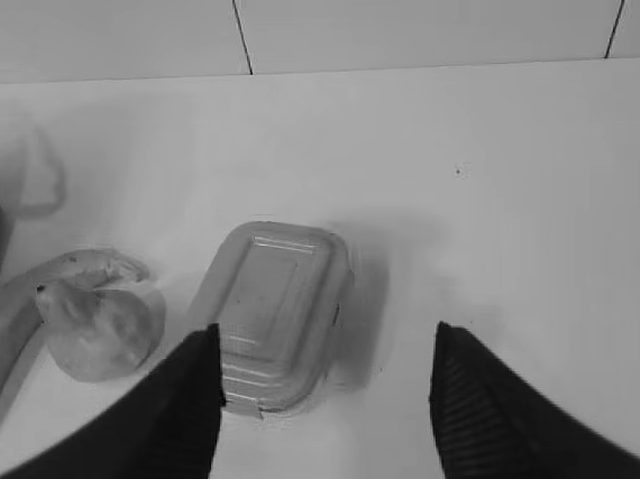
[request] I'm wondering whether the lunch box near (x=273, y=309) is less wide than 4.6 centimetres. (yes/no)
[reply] no
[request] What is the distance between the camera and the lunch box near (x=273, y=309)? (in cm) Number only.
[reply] 37.9
